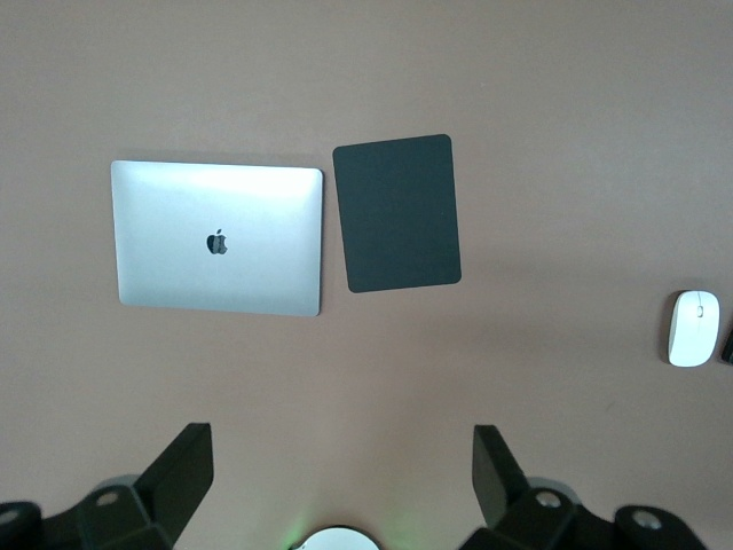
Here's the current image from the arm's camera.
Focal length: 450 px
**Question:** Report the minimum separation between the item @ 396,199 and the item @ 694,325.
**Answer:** 297 mm.

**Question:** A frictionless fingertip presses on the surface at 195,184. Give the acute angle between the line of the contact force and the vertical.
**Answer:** 1 deg.

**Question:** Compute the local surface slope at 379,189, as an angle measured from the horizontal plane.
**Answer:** 1 deg.

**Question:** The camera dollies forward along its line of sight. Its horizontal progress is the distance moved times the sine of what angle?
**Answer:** 11 deg.

